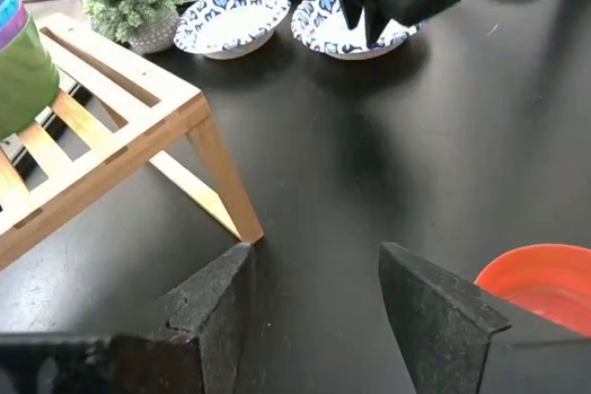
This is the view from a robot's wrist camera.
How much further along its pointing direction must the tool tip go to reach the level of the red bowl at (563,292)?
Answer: 11.5 cm.
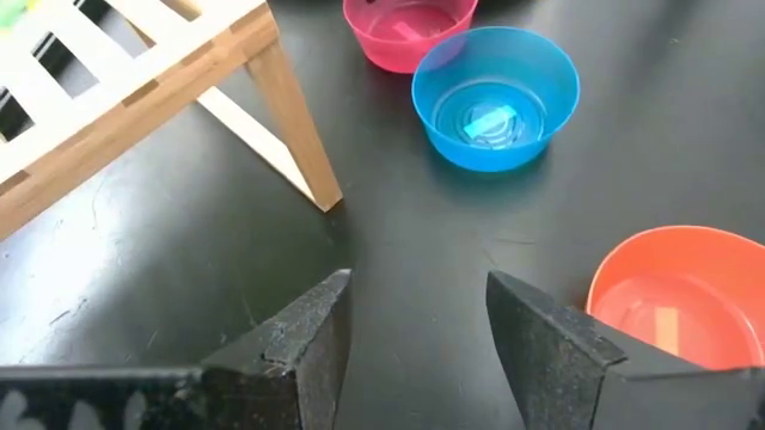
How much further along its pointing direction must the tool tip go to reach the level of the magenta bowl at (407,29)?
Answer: 32.2 cm.
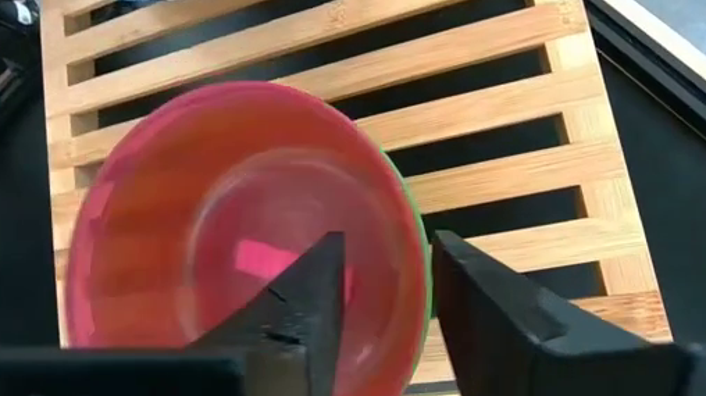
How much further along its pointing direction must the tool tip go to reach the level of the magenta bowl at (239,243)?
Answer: 5.5 cm.
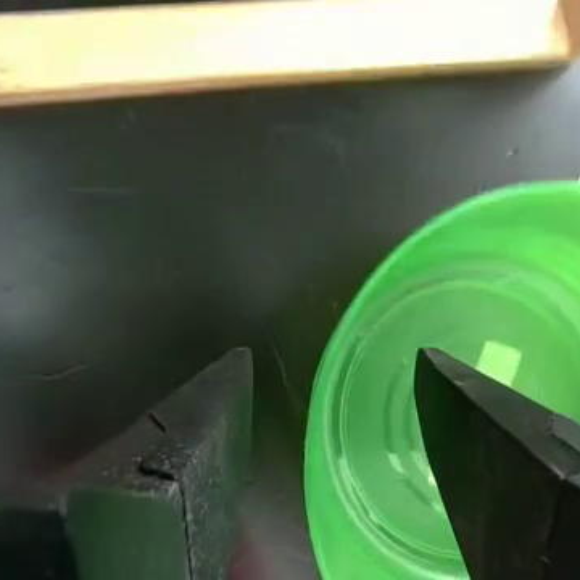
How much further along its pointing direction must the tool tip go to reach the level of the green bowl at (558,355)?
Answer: 4.4 cm.
